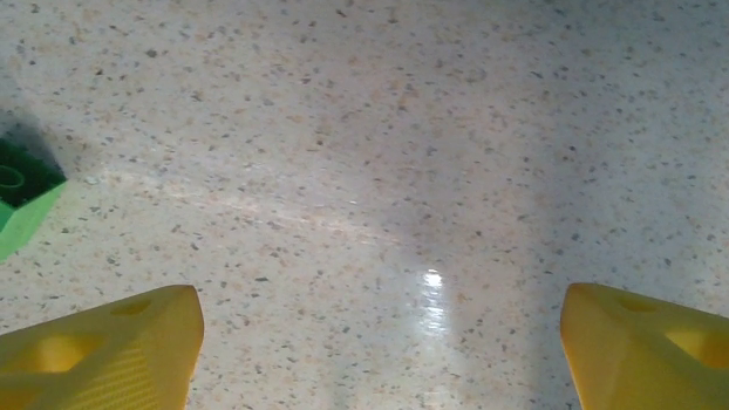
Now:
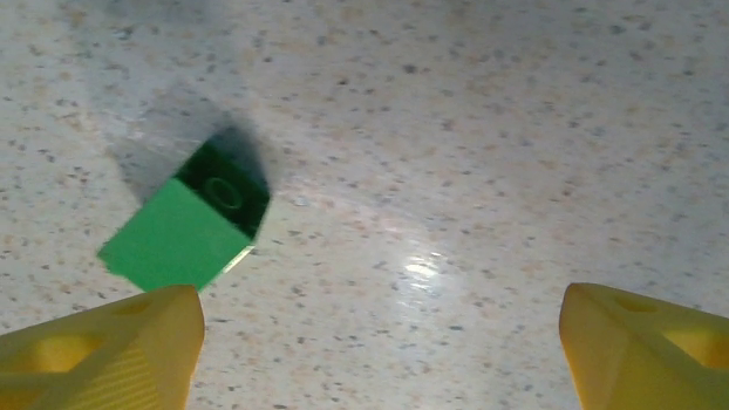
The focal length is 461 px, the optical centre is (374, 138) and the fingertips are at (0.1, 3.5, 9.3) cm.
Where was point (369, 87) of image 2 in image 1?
[122, 73]
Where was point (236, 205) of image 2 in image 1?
[16, 184]
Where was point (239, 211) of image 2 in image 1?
[19, 189]
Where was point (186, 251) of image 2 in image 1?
out of view
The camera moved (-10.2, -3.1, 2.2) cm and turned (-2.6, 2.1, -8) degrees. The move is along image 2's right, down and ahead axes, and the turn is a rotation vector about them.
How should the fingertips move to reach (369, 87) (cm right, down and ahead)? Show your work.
Same point in image 1: (122, 73)
Lens distortion: small
Corrected for the turn = (122, 73) rotated by (2.6, -2.1, 8) degrees = (111, 13)
Parallax in x = 111 − 369 = -258 px
Pixels from centre = 111 − 374 = -263 px
Depth = (focal length × move right − pixels from centre × move ahead) ÷ parallax = (461 × (-10.2) − (-263) × 2.2) ÷ (-258) = (-4702.2 − (-578.6)) ÷ (-258) = -4123.6 ÷ (-258) = 16.0 cm
Right of the camera = (x − centre x) × depth ÷ focal length = (369 − 374) × 16.0 ÷ 461 = -0.2 cm
Down from the camera = (y − centre y) × depth ÷ focal length = (87 − 138) × 16.0 ÷ 461 = -1.8 cm
Offset = (right, down, depth) − fingertips = (-0.2, -1.8, 16.0) − (0.1, 3.5, 9.3) = (-0.3, -5.3, 6.7) cm
If I closed now, would that point be between the fingertips? no
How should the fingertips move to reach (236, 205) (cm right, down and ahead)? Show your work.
Same point in image 1: (16, 184)
Lens distortion: small
Corrected for the turn = (16, 184) rotated by (2.6, -2.1, 8) degrees = (-13, 111)
Parallax in x = -13 − 236 = -249 px
Pixels from centre = -13 − 374 = -387 px
Depth = (focal length × move right − pixels from centre × move ahead) ÷ parallax = (461 × (-10.2) − (-387) × 2.2) ÷ (-249) = (-4702.2 − (-851.4)) ÷ (-249) = -3850.8 ÷ (-249) = 15.5 cm
Right of the camera = (x − centre x) × depth ÷ focal length = (236 − 374) × 15.5 ÷ 461 = -4.6 cm
Down from the camera = (y − centre y) × depth ÷ focal length = (205 − 138) × 15.5 ÷ 461 = 2.3 cm
Offset = (right, down, depth) − fingertips = (-4.6, 2.3, 15.5) − (0.1, 3.5, 9.3) = (-4.7, -1.2, 6.2) cm
If I closed now, would that point be between the fingertips? no
